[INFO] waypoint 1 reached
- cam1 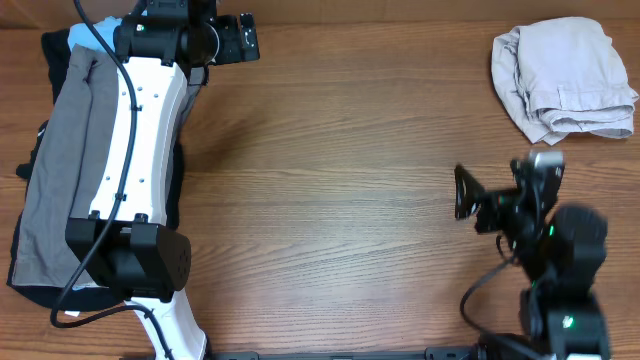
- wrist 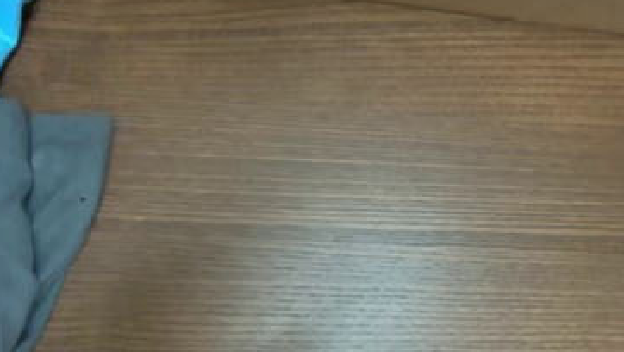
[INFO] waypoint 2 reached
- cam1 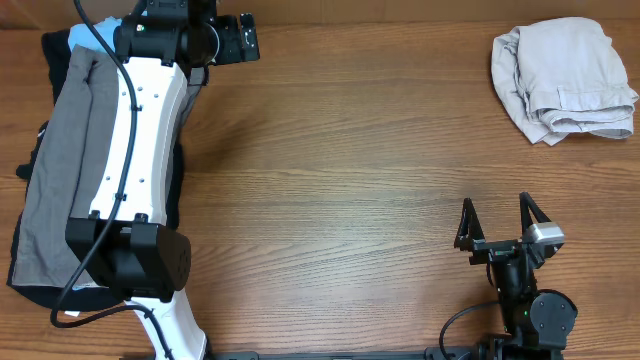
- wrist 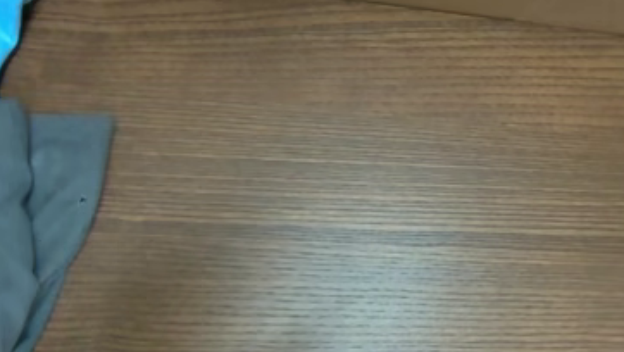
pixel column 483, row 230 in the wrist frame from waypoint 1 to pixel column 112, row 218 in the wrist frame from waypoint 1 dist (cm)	24
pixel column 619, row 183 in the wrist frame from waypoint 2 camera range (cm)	39
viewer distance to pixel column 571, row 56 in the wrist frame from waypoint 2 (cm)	42
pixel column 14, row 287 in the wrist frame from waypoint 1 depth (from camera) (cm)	31
